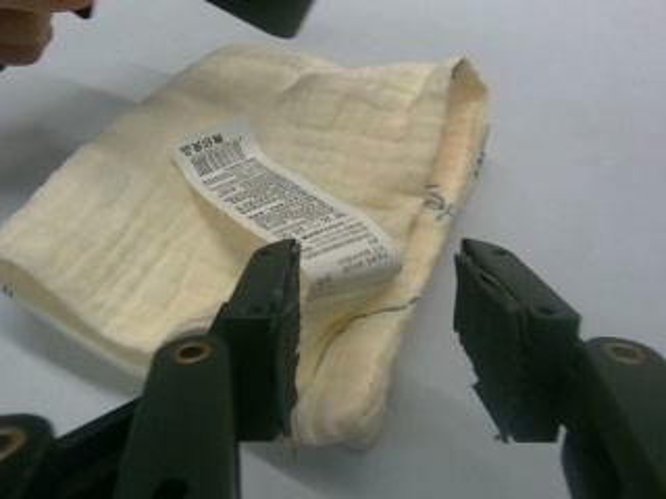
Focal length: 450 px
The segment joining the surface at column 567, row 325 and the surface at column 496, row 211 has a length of 11 cm.
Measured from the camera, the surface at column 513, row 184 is 18 cm away.
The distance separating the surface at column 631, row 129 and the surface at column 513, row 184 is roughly 7 cm.
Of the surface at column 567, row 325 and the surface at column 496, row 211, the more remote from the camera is the surface at column 496, row 211.
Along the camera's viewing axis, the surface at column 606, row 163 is 19 cm out.
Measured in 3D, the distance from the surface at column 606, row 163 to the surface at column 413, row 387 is 13 cm.
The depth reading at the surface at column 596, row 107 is 21 cm.
